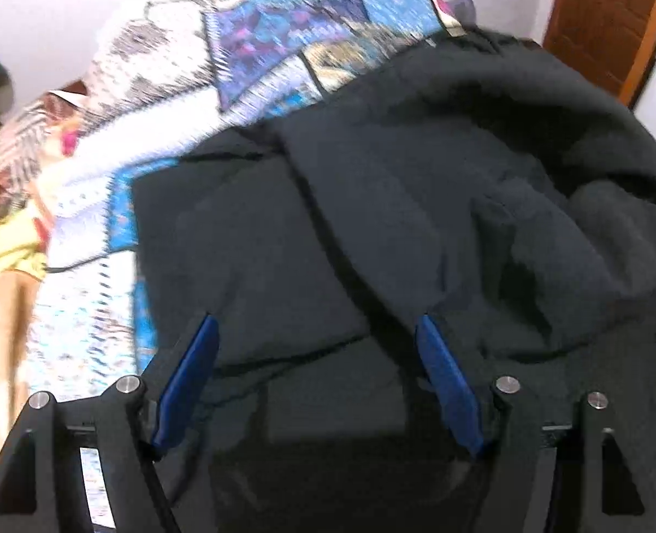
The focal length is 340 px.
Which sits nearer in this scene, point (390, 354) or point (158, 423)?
point (158, 423)

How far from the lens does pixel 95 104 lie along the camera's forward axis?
13.95 inches

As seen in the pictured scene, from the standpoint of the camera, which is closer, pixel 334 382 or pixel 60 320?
pixel 334 382

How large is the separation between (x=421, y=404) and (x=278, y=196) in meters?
0.178

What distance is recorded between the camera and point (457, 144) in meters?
0.237

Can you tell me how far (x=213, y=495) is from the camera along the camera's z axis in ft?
0.543

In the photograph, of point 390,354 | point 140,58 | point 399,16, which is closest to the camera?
point 390,354

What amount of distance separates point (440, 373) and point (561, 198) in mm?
180

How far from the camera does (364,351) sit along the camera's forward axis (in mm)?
177

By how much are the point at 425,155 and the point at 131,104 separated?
38.1 cm

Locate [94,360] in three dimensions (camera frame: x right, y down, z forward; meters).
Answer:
(-0.186, 0.082, 0.215)

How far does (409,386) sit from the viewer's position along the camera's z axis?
0.159 metres

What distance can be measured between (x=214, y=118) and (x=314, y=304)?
0.291 metres

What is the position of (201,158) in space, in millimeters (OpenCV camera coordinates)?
(-123, -103, 297)

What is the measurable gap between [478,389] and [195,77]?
1.508 feet

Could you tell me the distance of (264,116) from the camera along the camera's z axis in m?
0.327

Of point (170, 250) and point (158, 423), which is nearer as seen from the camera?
point (158, 423)

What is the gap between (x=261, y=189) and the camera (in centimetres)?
25.8

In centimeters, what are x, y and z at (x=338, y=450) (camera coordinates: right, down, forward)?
(0.6, 9.4, 15.2)

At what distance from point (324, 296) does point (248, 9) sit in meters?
0.504

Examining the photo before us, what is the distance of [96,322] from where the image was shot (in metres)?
0.233

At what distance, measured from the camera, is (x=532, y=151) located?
8.27 inches

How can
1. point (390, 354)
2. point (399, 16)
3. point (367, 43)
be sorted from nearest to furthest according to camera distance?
point (390, 354)
point (367, 43)
point (399, 16)
